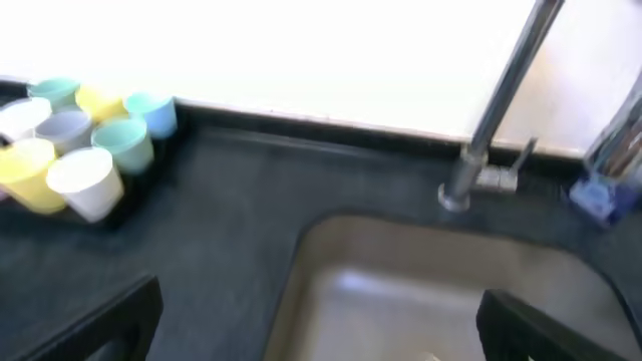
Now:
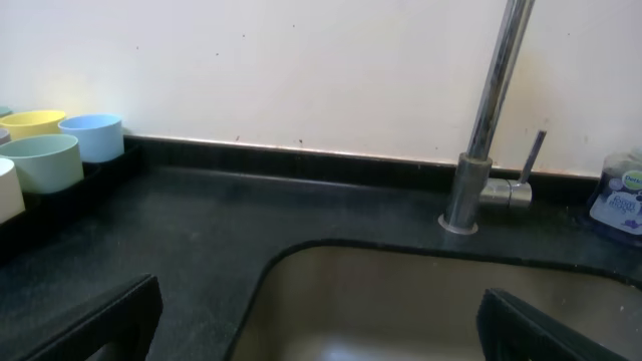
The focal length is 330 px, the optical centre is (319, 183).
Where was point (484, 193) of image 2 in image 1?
[477, 182]
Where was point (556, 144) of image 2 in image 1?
[558, 127]
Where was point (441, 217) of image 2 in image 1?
[442, 192]
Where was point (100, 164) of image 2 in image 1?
[164, 141]
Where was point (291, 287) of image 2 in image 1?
[319, 249]
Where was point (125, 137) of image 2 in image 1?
[176, 107]
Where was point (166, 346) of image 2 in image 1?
[239, 294]
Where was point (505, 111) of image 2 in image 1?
[515, 98]
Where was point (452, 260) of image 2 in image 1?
[443, 231]
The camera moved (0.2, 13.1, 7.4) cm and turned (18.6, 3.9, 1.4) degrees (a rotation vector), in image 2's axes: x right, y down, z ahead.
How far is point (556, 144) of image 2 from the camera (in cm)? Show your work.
Match in image 1: (558, 127)
Lens distortion: small
With the camera's turn undone = (558, 127) rotated by (-18.6, -3.9, -1.4) degrees = (524, 230)
Disparity in y = 230 - 144 = 86 px
Pixels from centre = 230 - 183 = 47 px
Depth = (focal length × move down - pixels from centre × move ahead) / disparity = (330 × 13.1 - 47 × 7.4) / 86 = (4323 - 347.8) / 86 = 3975.2 / 86 = 46.2 cm
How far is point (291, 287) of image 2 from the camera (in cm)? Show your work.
Match in image 1: (319, 249)
Lens distortion: small
With the camera's turn undone = (319, 249) rotated by (-18.6, -3.9, -1.4) degrees = (298, 373)
Disparity in y = 373 - 287 = 86 px
Pixels from centre = 373 - 183 = 190 px
Depth = (focal length × move down - pixels from centre × move ahead) / disparity = (330 × 13.1 - 190 × 7.4) / 86 = (4323 - 1406) / 86 = 2917 / 86 = 33.9 cm
